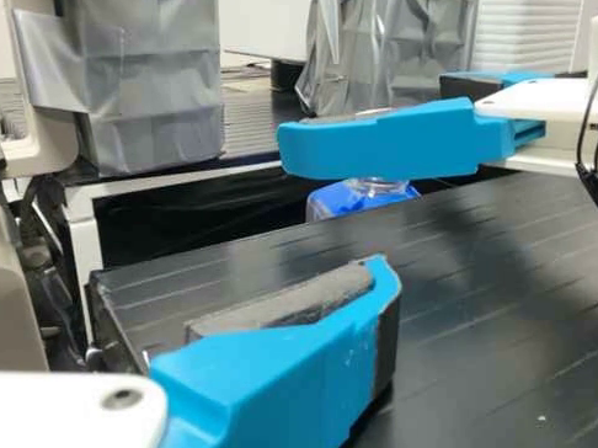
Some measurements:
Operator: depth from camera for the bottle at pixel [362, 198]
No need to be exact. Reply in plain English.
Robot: I'd say 329 millimetres.
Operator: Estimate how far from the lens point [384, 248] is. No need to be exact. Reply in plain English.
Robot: Estimated at 252 millimetres.
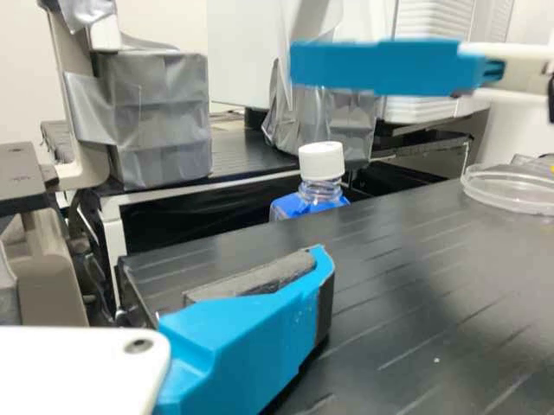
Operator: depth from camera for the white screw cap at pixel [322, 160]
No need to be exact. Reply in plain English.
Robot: I'd say 323 millimetres.
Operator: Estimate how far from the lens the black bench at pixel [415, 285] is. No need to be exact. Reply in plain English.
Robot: Estimated at 202 millimetres.
